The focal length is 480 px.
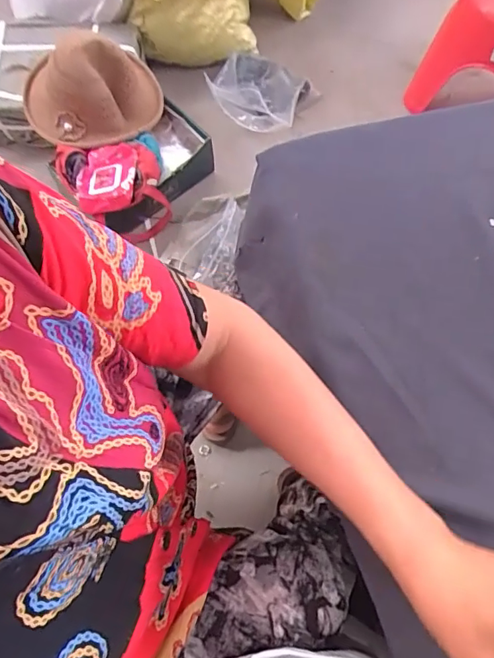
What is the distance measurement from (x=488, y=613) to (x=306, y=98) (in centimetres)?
113.0

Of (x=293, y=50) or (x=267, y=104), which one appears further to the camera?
(x=293, y=50)

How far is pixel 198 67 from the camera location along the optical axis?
47.53 inches

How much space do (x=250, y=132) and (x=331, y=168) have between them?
2.040 ft

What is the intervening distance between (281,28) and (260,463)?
1.104 metres

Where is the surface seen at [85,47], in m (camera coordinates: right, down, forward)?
(-0.307, -0.533, 0.914)

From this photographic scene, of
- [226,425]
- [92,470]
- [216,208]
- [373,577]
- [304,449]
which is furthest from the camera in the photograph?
[216,208]

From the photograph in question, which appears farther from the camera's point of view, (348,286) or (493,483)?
(348,286)

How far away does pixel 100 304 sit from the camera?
0.298 metres

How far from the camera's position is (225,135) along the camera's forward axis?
1.139m

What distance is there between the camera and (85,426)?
0.941ft

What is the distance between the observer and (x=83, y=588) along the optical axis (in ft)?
0.945

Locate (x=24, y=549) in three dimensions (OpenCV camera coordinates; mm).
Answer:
(-103, 102, 224)

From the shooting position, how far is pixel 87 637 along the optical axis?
28.2 cm

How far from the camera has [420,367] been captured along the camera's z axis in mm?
450

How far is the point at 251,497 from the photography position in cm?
86.0

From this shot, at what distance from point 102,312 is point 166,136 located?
880 mm

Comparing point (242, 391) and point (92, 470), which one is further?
point (242, 391)

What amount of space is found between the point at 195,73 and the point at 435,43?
0.561 metres

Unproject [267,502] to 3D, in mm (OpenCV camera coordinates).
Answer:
(36, 307, 852)

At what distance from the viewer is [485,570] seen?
29.7cm

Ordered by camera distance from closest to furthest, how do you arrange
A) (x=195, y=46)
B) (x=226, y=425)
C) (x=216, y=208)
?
(x=226, y=425) → (x=216, y=208) → (x=195, y=46)

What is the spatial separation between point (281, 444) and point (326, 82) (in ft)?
3.833
